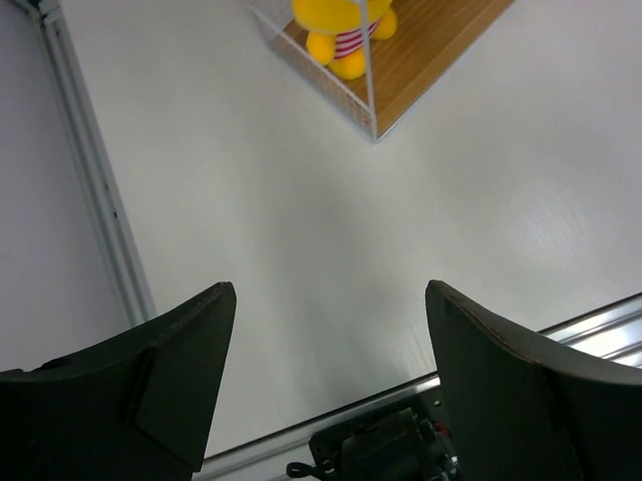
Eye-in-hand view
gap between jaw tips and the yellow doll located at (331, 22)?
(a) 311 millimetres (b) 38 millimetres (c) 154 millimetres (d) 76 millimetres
a
